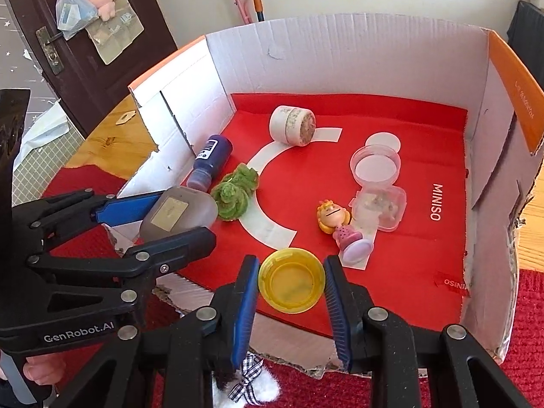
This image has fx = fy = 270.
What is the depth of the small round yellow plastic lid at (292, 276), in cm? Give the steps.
Actual size ≈ 3.0 cm
Edge pixels: (292, 247), (292, 314)
Size in pixels = 314 - 247 = 67 px
Distance from the camera = focal length * actual size / size in pixels = 270 * 3.0 / 67 = 12.1 cm
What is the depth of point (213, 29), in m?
1.224
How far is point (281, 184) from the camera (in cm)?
22.3
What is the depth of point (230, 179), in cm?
20.1
